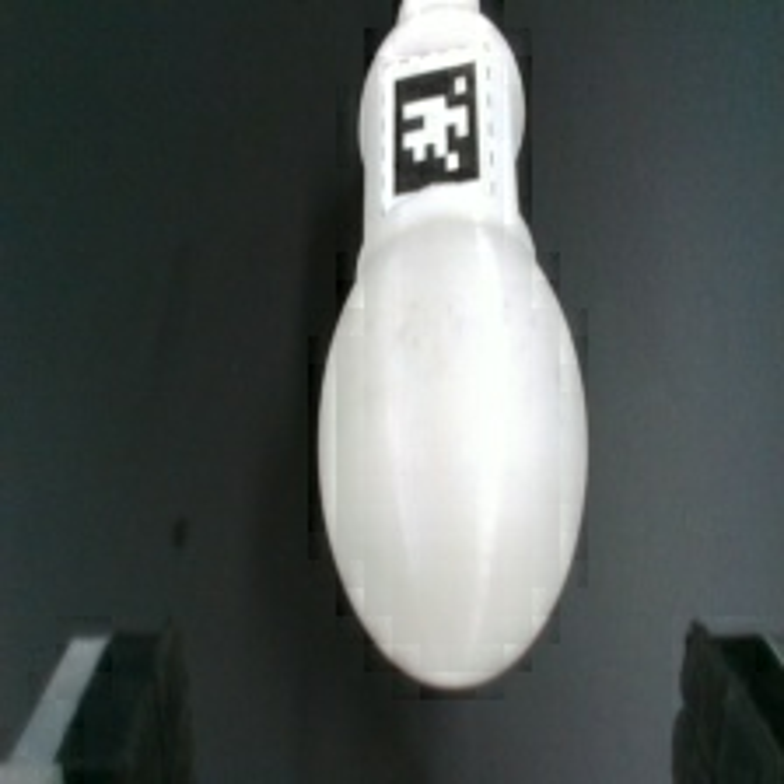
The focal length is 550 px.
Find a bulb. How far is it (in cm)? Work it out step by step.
Position in the image: (449, 421)
Endpoints: (330, 344), (572, 344)
Apparent size = 572 − 330 = 242 px
Real size ≈ 5.1 cm
Distance = focal length × real size / apparent size = 550 × 5.1 / 242 = 11.6 cm
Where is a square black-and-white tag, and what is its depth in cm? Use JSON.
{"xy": [439, 131], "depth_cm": 13.0}
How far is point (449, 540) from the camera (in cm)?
10.7
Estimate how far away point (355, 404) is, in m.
0.113
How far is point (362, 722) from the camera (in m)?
0.145
